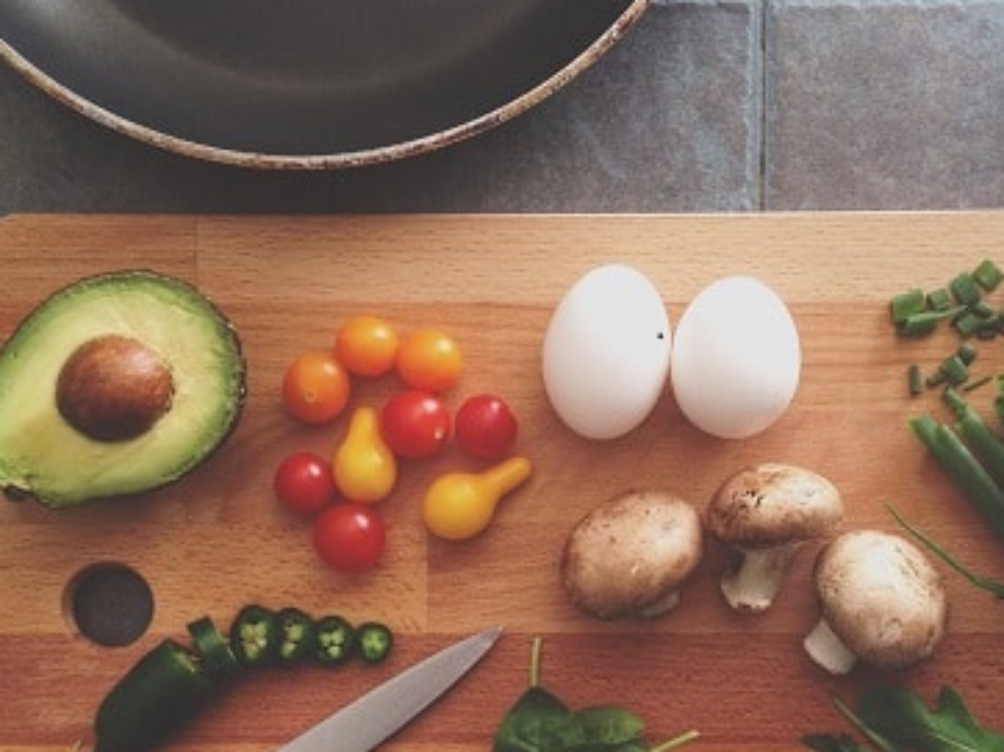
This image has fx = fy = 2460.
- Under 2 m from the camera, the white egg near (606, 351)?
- yes
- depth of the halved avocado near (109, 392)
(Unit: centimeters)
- 74.4 cm
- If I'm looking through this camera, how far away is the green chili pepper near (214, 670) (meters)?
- 0.796 m
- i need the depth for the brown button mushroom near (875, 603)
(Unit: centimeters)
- 77.1 cm
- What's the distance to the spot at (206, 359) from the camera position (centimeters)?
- 76.9 cm
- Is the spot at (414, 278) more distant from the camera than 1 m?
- no
